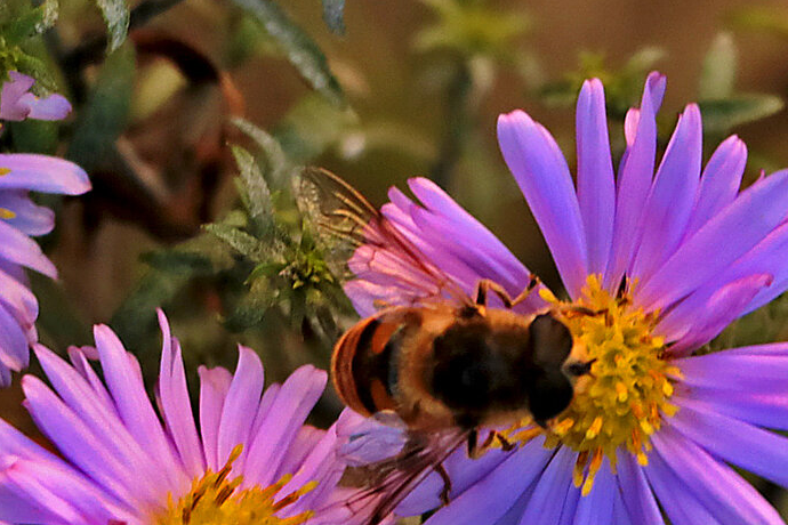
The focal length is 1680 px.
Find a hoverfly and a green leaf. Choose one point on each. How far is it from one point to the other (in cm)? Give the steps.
Hoverfly: pixel (435, 352), depth ≈ 8.9 cm
Green leaf: pixel (280, 31), depth ≈ 9.8 cm
Difference in the image plane ≈ 2.1 cm
Depth difference = 9.8 - 8.9 = 0.9 cm
Distance = √(difference in the image plane² + depth difference²) = √(2.1² + 0.9²) = 2.3 cm
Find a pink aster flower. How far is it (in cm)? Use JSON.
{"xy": [640, 377], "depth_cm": 9.1}
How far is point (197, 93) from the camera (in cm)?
11.0
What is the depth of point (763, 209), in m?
0.09
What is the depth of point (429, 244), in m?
0.09
